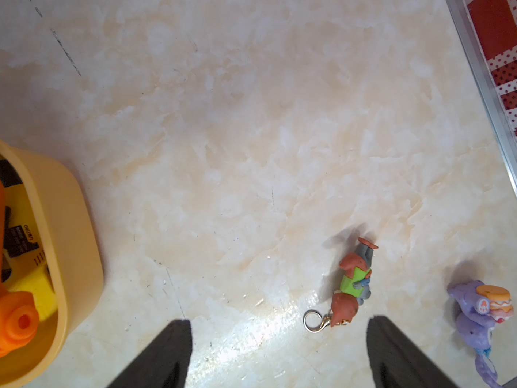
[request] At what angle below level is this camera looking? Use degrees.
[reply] 87
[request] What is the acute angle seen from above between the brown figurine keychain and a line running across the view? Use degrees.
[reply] 64
